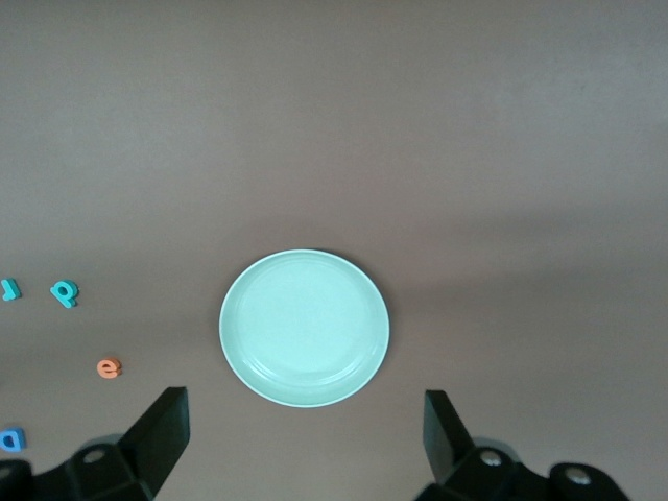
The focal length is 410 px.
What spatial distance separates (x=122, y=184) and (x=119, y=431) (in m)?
0.33

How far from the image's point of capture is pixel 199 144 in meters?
0.45

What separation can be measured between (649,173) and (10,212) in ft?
2.41

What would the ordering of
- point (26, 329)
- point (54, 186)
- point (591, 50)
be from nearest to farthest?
point (591, 50), point (54, 186), point (26, 329)

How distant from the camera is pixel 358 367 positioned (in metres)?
0.49

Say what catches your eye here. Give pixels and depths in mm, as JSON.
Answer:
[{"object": "green plate", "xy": [303, 327], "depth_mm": 491}]

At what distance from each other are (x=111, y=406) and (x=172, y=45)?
1.484ft

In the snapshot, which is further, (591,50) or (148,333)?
(148,333)

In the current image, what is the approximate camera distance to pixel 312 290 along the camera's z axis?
1.576 feet

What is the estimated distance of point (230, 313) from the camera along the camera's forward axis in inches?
18.81

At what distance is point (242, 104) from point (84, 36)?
182 mm

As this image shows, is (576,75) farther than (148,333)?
No

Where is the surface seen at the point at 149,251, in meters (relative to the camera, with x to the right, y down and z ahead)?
(-0.222, -0.001, 0.479)

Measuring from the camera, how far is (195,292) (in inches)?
19.26

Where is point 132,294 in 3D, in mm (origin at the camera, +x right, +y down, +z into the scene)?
(-250, 52, 491)

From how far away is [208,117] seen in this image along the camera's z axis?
1.455 feet

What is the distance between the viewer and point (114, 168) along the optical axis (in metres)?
0.46

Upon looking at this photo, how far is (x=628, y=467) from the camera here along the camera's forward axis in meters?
0.53
